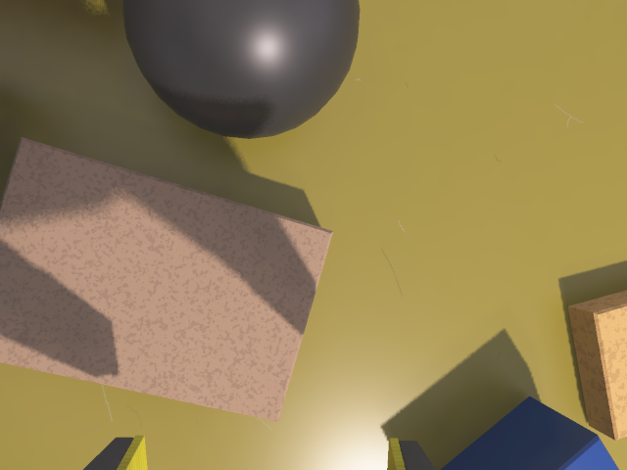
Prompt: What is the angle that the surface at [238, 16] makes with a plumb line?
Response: 67 degrees

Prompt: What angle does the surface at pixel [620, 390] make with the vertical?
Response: 90 degrees

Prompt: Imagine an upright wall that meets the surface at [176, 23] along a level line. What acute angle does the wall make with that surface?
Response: 53 degrees

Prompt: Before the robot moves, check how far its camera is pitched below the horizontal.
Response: 79 degrees

